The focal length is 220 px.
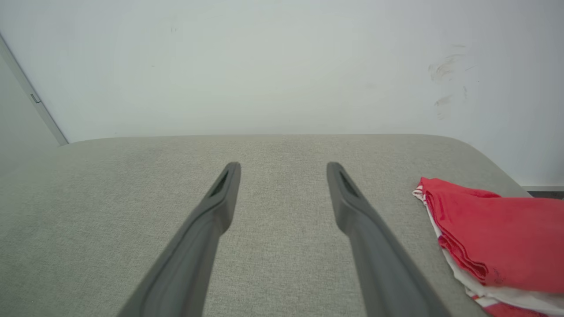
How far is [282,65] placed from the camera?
24.39 inches

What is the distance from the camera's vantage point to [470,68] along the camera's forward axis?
0.55 metres

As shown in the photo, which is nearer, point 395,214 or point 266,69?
point 395,214

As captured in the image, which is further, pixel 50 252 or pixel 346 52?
pixel 346 52

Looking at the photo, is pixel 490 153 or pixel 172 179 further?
pixel 490 153

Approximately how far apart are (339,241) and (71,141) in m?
1.19

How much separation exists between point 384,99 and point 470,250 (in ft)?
1.66

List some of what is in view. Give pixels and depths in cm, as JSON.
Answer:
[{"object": "garment", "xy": [494, 237], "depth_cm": 22.4}]

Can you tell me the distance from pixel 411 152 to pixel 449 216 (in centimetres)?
17.8

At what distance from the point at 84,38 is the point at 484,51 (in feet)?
3.82

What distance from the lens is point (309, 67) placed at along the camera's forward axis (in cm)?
61.2

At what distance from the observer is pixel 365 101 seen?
0.64 m

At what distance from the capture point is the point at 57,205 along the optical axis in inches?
13.46

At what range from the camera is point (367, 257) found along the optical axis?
2.60 inches

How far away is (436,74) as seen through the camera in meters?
0.57

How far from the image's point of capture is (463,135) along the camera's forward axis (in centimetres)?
64.6

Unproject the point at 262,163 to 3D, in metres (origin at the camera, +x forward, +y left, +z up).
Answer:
(0.406, 0.035, -0.014)

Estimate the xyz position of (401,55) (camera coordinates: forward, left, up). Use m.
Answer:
(0.564, -0.319, 0.265)
